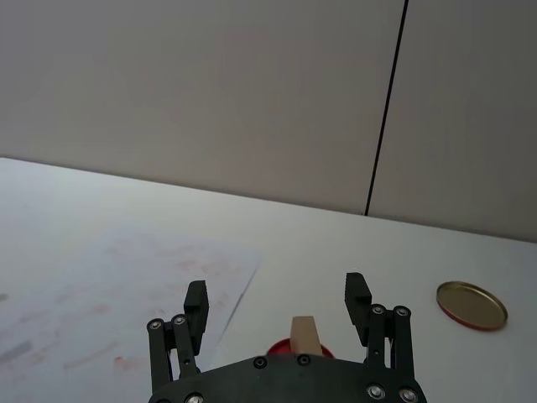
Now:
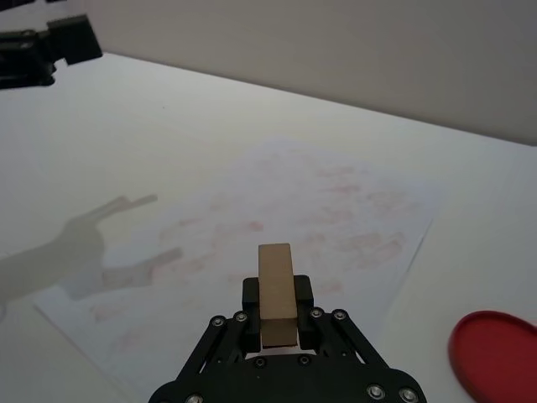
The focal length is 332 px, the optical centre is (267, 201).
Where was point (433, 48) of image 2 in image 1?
[245, 148]
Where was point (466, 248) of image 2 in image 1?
[272, 296]
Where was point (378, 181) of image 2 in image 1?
[212, 254]
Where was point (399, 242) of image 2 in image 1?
[224, 300]
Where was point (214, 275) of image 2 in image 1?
[60, 362]
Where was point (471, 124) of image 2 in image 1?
[283, 200]
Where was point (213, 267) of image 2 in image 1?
[60, 354]
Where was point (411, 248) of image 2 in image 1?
[233, 304]
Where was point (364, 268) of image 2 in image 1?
hidden
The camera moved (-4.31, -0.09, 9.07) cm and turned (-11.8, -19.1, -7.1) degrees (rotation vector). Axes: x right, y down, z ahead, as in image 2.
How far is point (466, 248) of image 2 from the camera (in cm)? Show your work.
Same point in image 1: (272, 296)
Lens distortion: small
Corrected for the turn = (272, 296) rotated by (11.8, 19.1, 7.1) degrees = (377, 235)
Parallax in x = 377 - 466 = -89 px
Pixels from centre = 377 - 267 = 110 px
Depth = (focal length · move right - pixels from centre · move ahead) / parallax = (332 · (-4.31) - 110 · 9.07) / (-89) = (-1430.92 - 997.7) / (-89) = -2428.62 / (-89) = 27.3 cm
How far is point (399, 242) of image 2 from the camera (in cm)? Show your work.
Same point in image 1: (224, 300)
Lens distortion: small
Corrected for the turn = (224, 300) rotated by (11.8, 19.1, 7.1) degrees = (328, 230)
Parallax in x = 328 - 399 = -71 px
Pixels from centre = 328 - 267 = 61 px
Depth = (focal length · move right - pixels from centre · move ahead) / parallax = (332 · (-4.31) - 61 · 9.07) / (-71) = (-1430.92 - 553.27) / (-71) = -1984.19 / (-71) = 27.9 cm
